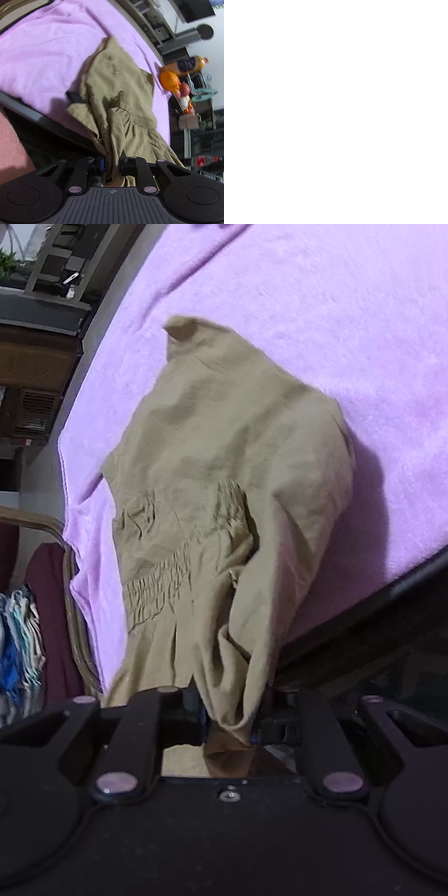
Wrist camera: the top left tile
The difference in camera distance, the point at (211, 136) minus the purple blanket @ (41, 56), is 2219 millimeters.
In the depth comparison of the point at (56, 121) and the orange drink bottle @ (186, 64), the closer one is the point at (56, 121).
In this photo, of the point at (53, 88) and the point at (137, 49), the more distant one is the point at (137, 49).
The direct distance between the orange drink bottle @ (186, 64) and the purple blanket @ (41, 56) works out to 630 millimeters.
